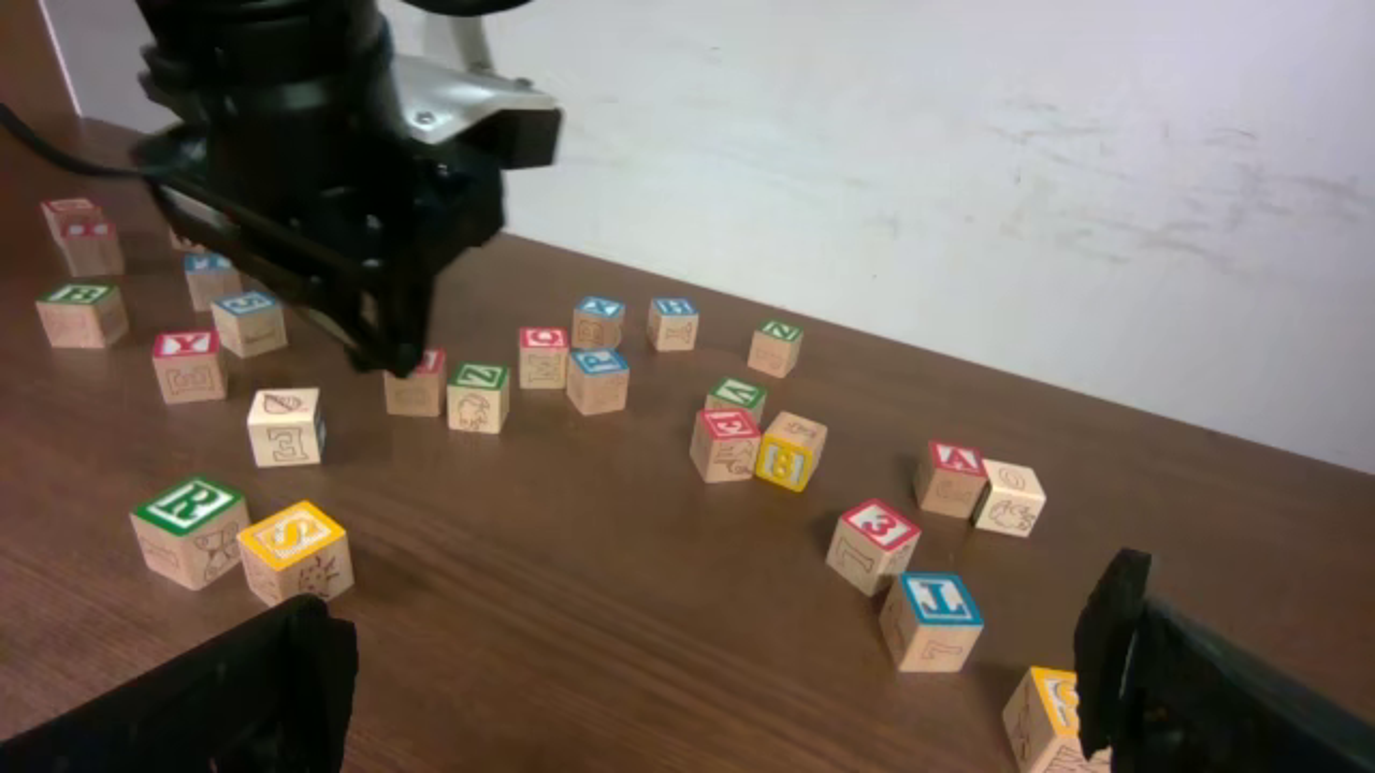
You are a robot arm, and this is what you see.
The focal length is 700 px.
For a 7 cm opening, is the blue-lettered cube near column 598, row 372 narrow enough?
yes
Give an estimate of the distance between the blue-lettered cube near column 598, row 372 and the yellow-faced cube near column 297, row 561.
I'd say 0.204 m.
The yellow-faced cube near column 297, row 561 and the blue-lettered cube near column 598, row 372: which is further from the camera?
The blue-lettered cube is further.
